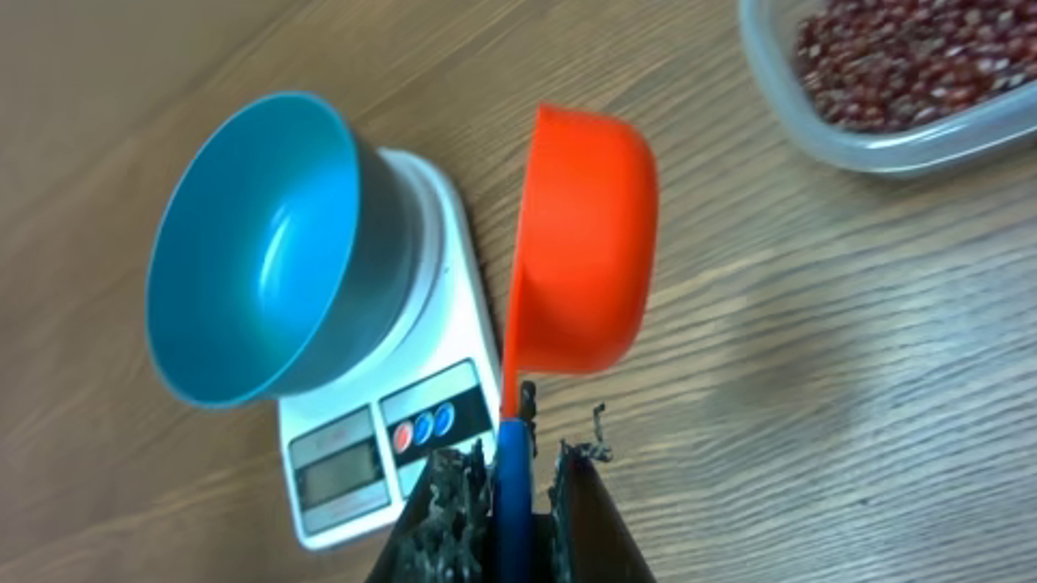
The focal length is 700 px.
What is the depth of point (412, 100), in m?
0.480
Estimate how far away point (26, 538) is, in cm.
57.0
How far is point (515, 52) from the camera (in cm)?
44.2
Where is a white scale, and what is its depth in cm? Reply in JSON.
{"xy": [407, 405], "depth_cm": 37.4}
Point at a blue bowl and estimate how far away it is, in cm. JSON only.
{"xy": [285, 248], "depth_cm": 43.7}
